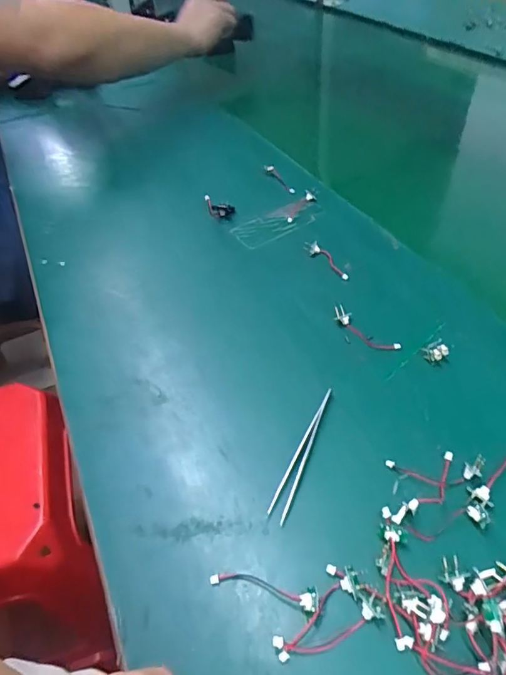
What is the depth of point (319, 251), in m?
0.44
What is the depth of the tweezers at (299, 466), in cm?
31.5
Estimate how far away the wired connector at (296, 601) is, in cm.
25.5
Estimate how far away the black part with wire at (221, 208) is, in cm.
50.6
